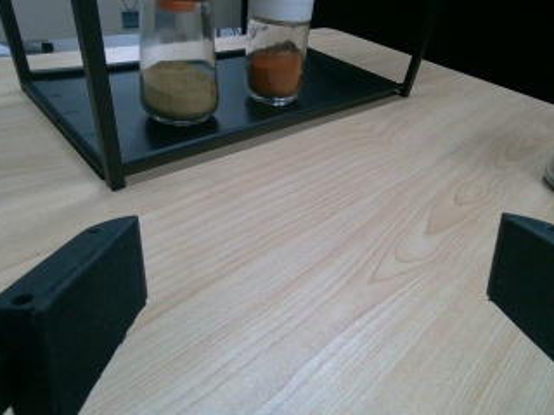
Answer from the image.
- point <172, 25> depth from viewpoint: 0.317 m
- camera proximity point <366, 293> vs point <521, 85>: Point <366, 293>
- camera range to point <348, 279>: 0.255 m
- viewer distance to point <213, 168>: 0.342 m
- point <366, 293> / point <521, 85> distance: 0.791 m
